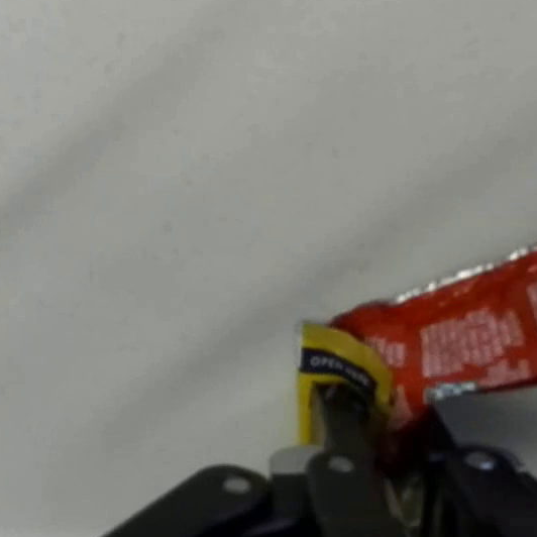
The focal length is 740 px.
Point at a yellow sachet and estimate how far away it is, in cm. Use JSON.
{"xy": [345, 355], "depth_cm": 15.8}
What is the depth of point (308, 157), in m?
0.152
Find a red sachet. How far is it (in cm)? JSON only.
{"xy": [528, 316], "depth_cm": 14.5}
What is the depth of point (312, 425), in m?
0.165
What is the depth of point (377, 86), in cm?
14.5
